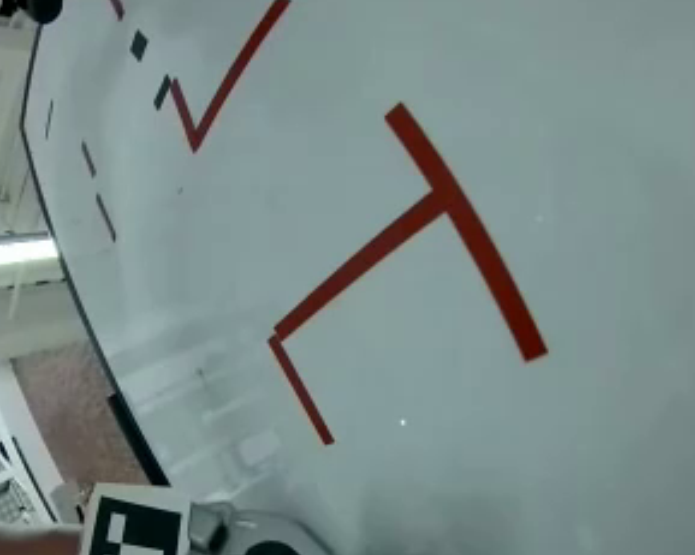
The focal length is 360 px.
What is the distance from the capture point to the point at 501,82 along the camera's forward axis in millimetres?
138

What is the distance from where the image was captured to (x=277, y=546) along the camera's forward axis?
0.211 m

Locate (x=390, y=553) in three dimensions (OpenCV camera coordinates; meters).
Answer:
(0.031, 0.185, 0.198)

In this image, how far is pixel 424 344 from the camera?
0.558ft

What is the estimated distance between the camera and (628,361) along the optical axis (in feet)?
0.384

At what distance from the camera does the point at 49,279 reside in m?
2.426

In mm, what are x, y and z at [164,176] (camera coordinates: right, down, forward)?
(-141, -86, 284)

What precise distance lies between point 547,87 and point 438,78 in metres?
0.043

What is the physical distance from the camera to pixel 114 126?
329 mm

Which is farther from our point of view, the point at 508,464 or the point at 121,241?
the point at 121,241

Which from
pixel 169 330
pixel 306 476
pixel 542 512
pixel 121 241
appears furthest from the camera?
pixel 121 241

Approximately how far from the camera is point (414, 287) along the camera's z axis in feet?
0.558

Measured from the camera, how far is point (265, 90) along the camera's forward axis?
20.9cm

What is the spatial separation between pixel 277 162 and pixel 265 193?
0.020m

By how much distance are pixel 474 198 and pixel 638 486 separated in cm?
14.1

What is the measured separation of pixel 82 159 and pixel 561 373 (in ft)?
1.661

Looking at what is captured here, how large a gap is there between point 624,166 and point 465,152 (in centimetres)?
6.0

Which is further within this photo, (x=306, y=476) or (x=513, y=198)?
(x=306, y=476)

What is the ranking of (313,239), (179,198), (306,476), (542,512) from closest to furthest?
(542,512)
(313,239)
(306,476)
(179,198)

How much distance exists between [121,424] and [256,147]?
45.0 cm

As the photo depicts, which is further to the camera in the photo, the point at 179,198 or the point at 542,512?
the point at 179,198

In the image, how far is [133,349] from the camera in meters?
0.388

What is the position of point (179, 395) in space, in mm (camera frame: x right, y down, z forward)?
(-172, 110, 335)
